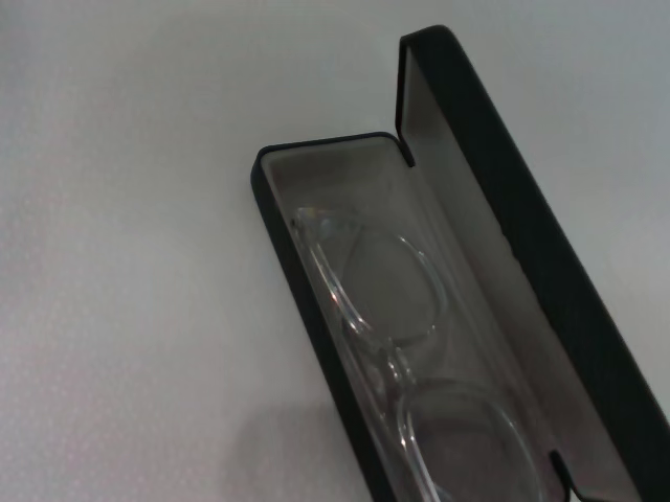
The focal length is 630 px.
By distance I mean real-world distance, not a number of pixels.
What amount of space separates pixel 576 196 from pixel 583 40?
104 millimetres

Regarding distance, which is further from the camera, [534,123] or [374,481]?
[534,123]

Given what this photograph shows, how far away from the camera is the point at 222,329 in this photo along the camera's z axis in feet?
0.67

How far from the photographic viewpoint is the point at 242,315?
0.21 metres

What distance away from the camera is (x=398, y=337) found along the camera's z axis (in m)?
0.22

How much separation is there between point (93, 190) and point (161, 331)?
52 mm

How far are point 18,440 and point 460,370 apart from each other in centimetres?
13.8

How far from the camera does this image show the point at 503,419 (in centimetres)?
22.0

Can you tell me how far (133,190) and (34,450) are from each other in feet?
0.28

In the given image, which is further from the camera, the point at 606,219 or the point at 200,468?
the point at 606,219

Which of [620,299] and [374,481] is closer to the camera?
[374,481]

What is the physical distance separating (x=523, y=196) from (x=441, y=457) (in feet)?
0.29

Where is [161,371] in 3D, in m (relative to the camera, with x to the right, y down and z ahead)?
(-0.054, 0.036, 0.192)

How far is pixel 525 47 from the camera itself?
0.32 m

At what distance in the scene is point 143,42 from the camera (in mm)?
238

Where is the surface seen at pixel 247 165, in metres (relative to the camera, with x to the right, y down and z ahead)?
(-0.035, -0.032, 0.232)

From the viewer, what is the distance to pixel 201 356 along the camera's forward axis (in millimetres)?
198

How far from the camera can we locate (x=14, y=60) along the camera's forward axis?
0.22 metres

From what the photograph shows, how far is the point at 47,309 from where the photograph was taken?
0.19m

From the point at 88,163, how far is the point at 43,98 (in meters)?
0.03

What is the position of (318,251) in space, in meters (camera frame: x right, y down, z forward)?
(-0.008, 0.000, 0.221)
